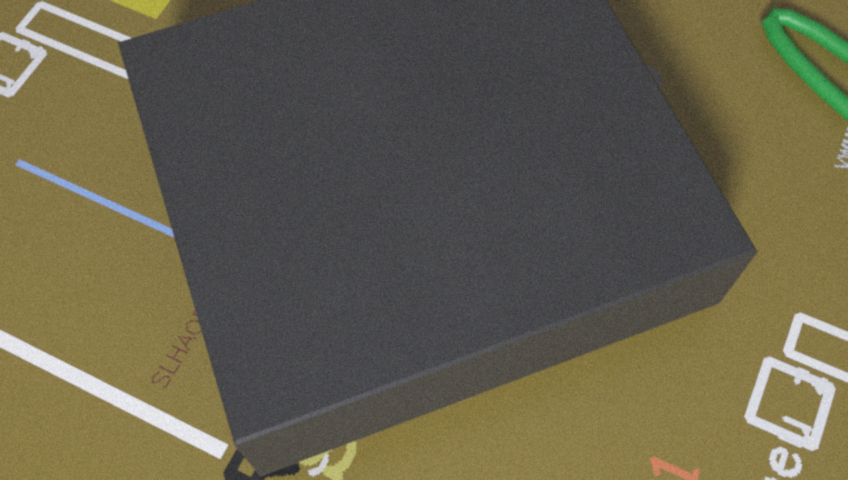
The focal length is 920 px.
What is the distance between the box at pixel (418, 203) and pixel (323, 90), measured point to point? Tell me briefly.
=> Roughly 0.04 metres in a straight line.
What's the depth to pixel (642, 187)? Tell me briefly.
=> Maybe 0.22 metres.
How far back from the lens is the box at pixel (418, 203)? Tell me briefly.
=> 0.22 metres from the camera.
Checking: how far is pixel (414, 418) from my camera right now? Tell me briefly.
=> It's about 0.23 metres away.
